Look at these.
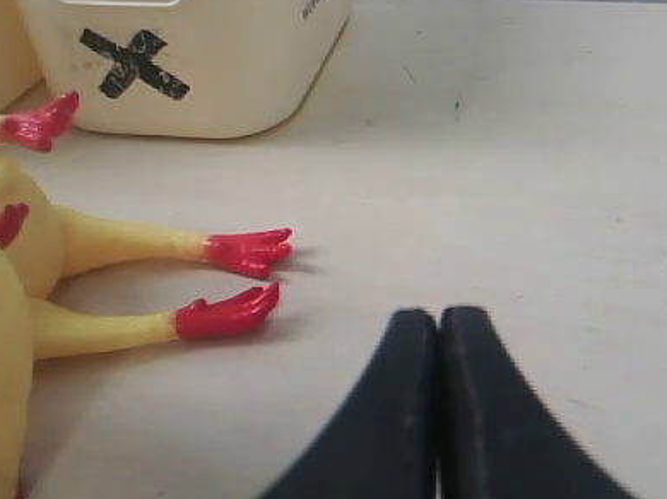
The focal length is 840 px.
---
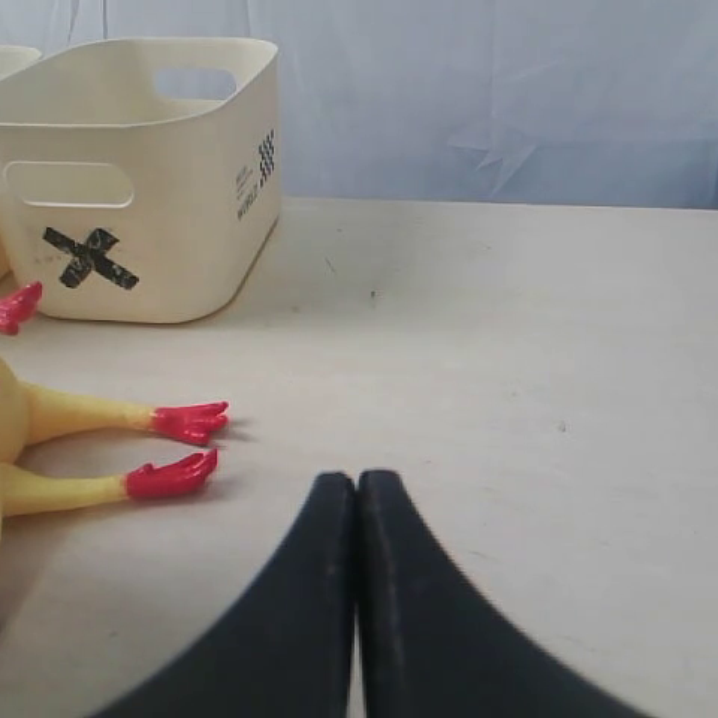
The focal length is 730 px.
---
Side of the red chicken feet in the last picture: left.
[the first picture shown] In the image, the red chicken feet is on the left.
